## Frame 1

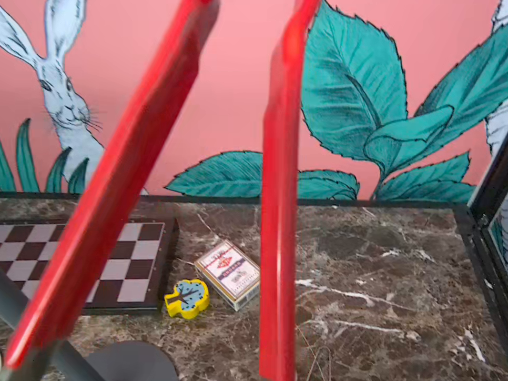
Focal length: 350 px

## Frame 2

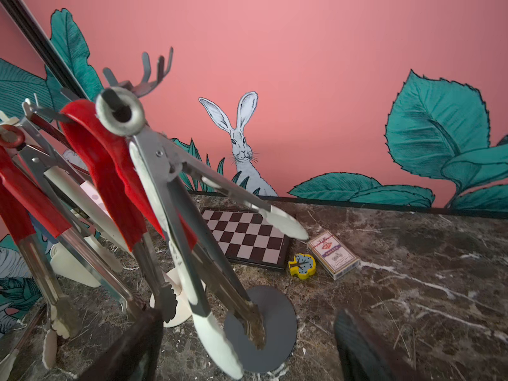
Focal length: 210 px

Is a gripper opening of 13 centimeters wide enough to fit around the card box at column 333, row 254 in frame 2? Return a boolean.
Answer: True
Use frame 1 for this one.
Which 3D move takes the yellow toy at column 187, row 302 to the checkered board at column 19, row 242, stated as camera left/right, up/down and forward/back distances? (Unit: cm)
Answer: Left: 25.1 centimeters, then up: 7.2 centimeters, then forward: 4.6 centimeters
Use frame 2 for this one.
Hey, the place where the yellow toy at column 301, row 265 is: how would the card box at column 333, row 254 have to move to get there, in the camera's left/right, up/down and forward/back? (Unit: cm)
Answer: Left: 6.3 centimeters, then down: 2.4 centimeters, then forward: 0.5 centimeters
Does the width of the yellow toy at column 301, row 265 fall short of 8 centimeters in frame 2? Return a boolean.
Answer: True
